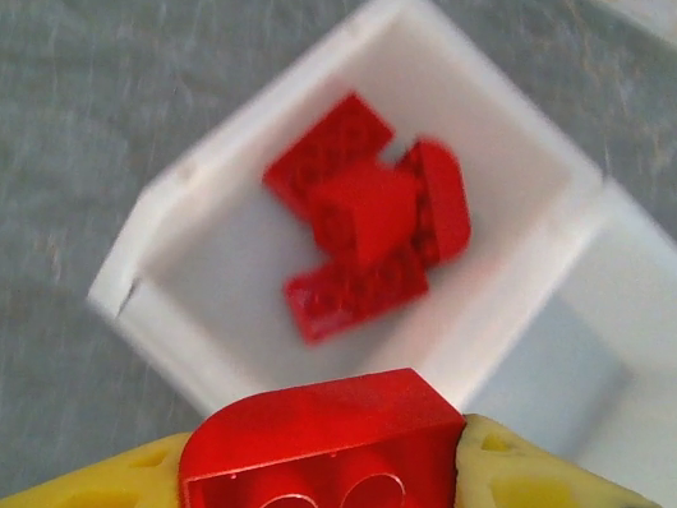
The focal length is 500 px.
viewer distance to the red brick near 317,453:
7.5cm
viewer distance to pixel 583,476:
7.0cm
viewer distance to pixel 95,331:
22.6cm
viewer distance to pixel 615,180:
31.5cm
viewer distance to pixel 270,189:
25.4cm
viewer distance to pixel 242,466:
7.2cm
